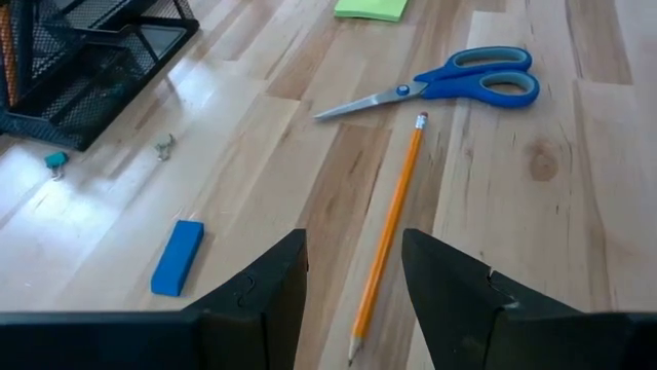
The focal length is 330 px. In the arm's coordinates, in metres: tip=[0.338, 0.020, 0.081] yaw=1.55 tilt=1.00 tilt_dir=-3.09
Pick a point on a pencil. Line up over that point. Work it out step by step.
Pencil: at (365, 309)
Where the gripper would land: (368, 324)
Gap right in the picture ≈ 0.000 m
Gap up in the picture ≈ 0.008 m
Picture right, in the arm's axes = (cos(yaw), sin(yaw)) = (cos(1.55), sin(1.55)) = (0.021, 1.000)
Picture up, in the arm's axes = (-sin(yaw), cos(yaw)) = (-1.000, 0.021)
Move = gap right · picture right + gap up · picture up = 0.000 · (0.021, 1.000) + 0.008 · (-1.000, 0.021) = (-0.008, 0.000) m
Goal = tip + move = (0.338, 0.020) + (-0.008, 0.000) = (0.330, 0.020) m
Distance to move = √((-0.008)² + 0.000²) = 0.008 m
Lined up already (within 0.02 m)? 0.008 < 0.02, so yes
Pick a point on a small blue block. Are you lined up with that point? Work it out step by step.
Small blue block: at (169, 275)
Where the gripper would land: (368, 324)
Gap right in the picture ≈ -0.125 m
Gap up in the picture ≈ 0.031 m
Picture right, in the arm's axes = (cos(yaw), sin(yaw)) = (cos(1.55), sin(1.55)) = (0.021, 1.000)
Picture up, in the arm's axes = (-sin(yaw), cos(yaw)) = (-1.000, 0.021)
Move = gap right · picture right + gap up · picture up = -0.125 · (0.021, 1.000) + 0.031 · (-1.000, 0.021) = (-0.034, -0.124) m
Goal = tip + move = (0.338, 0.020) + (-0.034, -0.124) = (0.304, -0.104) m
Distance to move = √((-0.034)² + (-0.124)²) = 0.129 m
Lined up (within 0.02 m)? 0.129 ≥ 0.02, so no
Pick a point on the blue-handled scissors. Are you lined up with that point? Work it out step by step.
Blue-handled scissors: at (462, 80)
Where the gripper would land: (368, 324)
Gap right in the picture ≈ 0.091 m
Gap up in the picture ≈ 0.188 m
Picture right, in the arm's axes = (cos(yaw), sin(yaw)) = (cos(1.55), sin(1.55)) = (0.021, 1.000)
Picture up, in the arm's axes = (-sin(yaw), cos(yaw)) = (-1.000, 0.021)
Move = gap right · picture right + gap up · picture up = 0.091 · (0.021, 1.000) + 0.188 · (-1.000, 0.021) = (-0.186, 0.095) m
Goal = tip + move = (0.338, 0.020) + (-0.186, 0.095) = (0.152, 0.115) m
Distance to move = √((-0.186)² + 0.095²) = 0.209 m
Lined up (within 0.02 m)? 0.209 ≥ 0.02, so no
